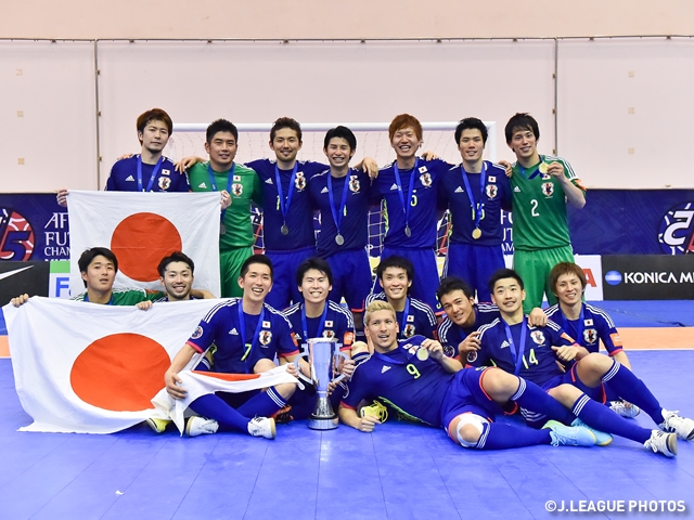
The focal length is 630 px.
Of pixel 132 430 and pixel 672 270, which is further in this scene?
pixel 672 270

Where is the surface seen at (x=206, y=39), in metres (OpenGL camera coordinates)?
(-2.73, 4.29, -12.30)

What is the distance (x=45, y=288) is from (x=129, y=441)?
22.8 ft

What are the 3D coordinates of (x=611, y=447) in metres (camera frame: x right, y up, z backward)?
(1.57, -1.12, -3.76)

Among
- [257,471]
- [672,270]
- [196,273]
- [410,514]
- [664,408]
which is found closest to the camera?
[410,514]

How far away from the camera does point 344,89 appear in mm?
12570

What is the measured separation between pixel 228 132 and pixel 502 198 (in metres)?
2.43

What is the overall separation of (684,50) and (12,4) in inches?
524

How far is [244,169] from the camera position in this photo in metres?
5.60

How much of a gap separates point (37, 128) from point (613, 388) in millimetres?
11914

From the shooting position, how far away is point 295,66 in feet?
41.0

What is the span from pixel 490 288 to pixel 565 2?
32.9ft

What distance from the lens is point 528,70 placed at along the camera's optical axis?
12.5m

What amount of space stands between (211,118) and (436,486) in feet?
34.8

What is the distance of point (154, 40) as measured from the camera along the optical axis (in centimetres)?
1230

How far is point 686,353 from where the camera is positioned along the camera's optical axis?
22.5 feet

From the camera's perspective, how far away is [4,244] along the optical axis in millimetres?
11242

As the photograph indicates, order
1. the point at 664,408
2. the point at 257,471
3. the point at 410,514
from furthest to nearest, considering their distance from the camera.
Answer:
the point at 664,408
the point at 257,471
the point at 410,514

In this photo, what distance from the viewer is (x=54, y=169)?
1245 centimetres

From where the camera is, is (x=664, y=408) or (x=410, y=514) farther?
(x=664, y=408)

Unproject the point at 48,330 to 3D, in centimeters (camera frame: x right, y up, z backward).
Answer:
(-217, -52, -461)

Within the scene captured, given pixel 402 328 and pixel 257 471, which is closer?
pixel 257 471

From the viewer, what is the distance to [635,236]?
11.4m
